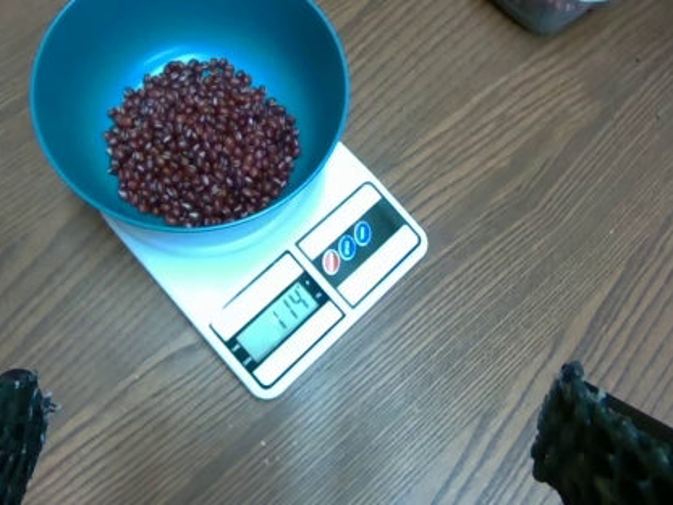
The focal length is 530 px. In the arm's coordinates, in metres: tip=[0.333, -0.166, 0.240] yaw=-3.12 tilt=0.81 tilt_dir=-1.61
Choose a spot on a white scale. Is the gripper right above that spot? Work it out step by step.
White scale: pixel (272, 280)
Where the gripper would land: (270, 404)
Offset right in the image ~ -0.002 m
Offset up in the image ~ 0.073 m
Image right, in the arm's axes = (cos(yaw), sin(yaw)) = (cos(-3.12), sin(-3.12)) = (-1.000, -0.022)
Image up, in the arm's axes = (-sin(yaw), cos(yaw)) = (0.022, -1.000)
Move = offset right * image right + offset up * image up = -0.002 * (-1.000, -0.022) + 0.073 * (0.022, -1.000) = (0.004, -0.073) m
Goal = tip + move = (0.333, -0.166) + (0.004, -0.073) = (0.337, -0.239) m
Distance to move = sqrt(0.004**2 + (-0.073)**2) = 0.073 m
Lined up (within 0.02 m)? 0.073 >= 0.02, so no
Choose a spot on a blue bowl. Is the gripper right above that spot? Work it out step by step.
Blue bowl: pixel (186, 5)
Where the gripper would land: (270, 404)
Offset right in the image ~ -0.062 m
Offset up in the image ~ 0.232 m
Image right, in the arm's axes = (cos(yaw), sin(yaw)) = (cos(-3.12), sin(-3.12)) = (-1.000, -0.022)
Image up, in the arm's axes = (-sin(yaw), cos(yaw)) = (0.022, -1.000)
Move = offset right * image right + offset up * image up = -0.062 * (-1.000, -0.022) + 0.232 * (0.022, -1.000) = (0.067, -0.231) m
Goal = tip + move = (0.333, -0.166) + (0.067, -0.231) = (0.400, -0.397) m
Distance to move = sqrt(0.067**2 + (-0.231)**2) = 0.241 m
Lined up (within 0.02 m)? 0.241 >= 0.02, so no
